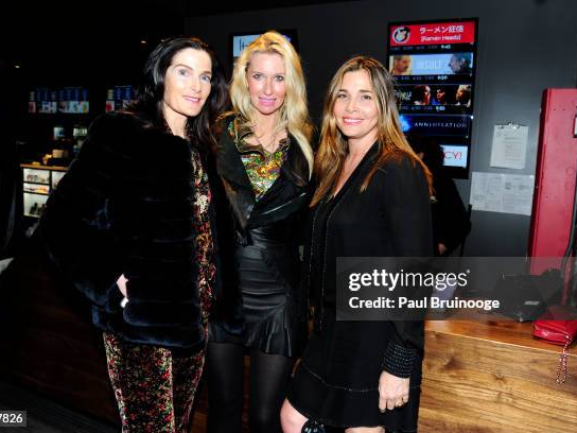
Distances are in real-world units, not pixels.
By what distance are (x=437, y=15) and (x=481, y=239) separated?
7.61 ft

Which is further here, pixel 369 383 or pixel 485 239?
pixel 485 239

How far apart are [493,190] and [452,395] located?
3.56 meters

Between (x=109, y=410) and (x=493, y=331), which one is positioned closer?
(x=493, y=331)

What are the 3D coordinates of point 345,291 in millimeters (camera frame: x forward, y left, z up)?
(1776, -189, -250)

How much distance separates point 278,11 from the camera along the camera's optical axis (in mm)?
6261

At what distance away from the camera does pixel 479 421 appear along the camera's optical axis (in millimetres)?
2188

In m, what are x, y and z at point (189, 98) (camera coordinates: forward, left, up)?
(1.76, 0.33, 0.40)

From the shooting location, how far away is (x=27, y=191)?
825cm

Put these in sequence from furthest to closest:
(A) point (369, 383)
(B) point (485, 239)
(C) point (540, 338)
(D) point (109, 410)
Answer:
(B) point (485, 239) > (D) point (109, 410) > (C) point (540, 338) > (A) point (369, 383)

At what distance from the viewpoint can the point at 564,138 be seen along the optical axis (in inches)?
138

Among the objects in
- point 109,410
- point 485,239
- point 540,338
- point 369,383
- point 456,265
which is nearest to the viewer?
point 369,383

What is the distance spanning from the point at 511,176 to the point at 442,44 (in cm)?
150

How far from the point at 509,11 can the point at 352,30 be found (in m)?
1.61

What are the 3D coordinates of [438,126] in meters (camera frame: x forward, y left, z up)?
(5.49, -1.55, 0.92)

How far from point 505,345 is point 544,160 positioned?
1929 millimetres

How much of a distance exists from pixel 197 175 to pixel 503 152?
13.9ft

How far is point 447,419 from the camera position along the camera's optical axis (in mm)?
2250

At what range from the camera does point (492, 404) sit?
216cm

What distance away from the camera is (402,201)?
1624 millimetres

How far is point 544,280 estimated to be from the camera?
2322 mm

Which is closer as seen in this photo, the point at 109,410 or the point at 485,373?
the point at 485,373

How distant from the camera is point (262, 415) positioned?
2.01 metres
